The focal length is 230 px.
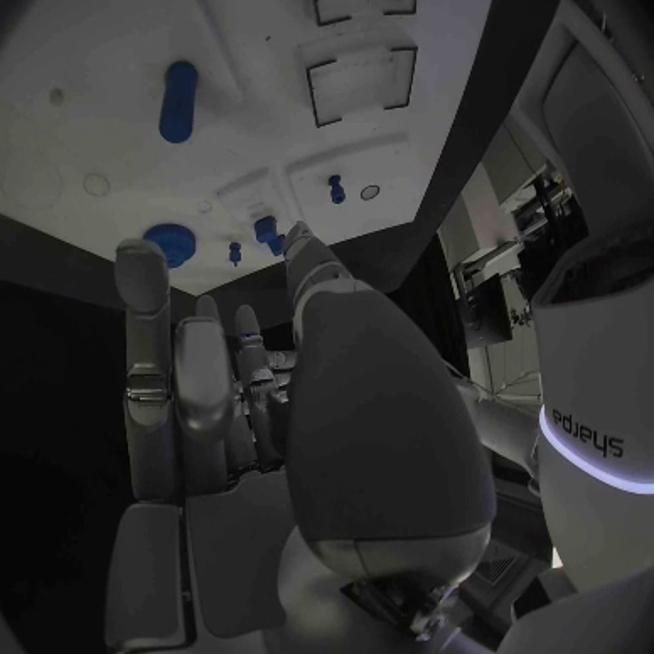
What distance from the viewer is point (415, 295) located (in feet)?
4.59

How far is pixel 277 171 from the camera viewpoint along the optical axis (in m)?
0.18

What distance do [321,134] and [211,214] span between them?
126mm

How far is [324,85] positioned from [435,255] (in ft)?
5.05

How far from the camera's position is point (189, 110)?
0.07 meters

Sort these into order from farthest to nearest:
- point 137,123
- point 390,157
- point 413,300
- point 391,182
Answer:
point 413,300, point 391,182, point 390,157, point 137,123

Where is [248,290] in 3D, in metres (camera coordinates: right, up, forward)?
(-0.149, 0.057, 0.417)

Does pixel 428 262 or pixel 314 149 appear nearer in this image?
pixel 314 149

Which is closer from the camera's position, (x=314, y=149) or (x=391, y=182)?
(x=314, y=149)

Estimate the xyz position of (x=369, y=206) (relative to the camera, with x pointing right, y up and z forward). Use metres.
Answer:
(0.056, 0.121, 0.271)

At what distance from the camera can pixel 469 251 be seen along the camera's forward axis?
131.5cm

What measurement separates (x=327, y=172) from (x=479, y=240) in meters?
1.46

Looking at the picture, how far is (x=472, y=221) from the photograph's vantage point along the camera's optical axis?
1.23 metres

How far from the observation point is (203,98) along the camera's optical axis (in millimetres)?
101

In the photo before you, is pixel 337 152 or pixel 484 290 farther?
pixel 484 290

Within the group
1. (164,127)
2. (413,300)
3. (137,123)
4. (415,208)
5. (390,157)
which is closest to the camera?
(164,127)

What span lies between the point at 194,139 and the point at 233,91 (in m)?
0.04

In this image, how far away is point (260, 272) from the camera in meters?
0.36

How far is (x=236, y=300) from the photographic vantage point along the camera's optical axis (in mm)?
440

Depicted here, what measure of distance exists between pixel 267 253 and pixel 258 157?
0.519 feet

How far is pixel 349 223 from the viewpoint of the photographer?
0.975 ft

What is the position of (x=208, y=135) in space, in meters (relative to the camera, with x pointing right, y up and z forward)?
(-0.082, 0.112, 0.127)

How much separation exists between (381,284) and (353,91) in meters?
0.55
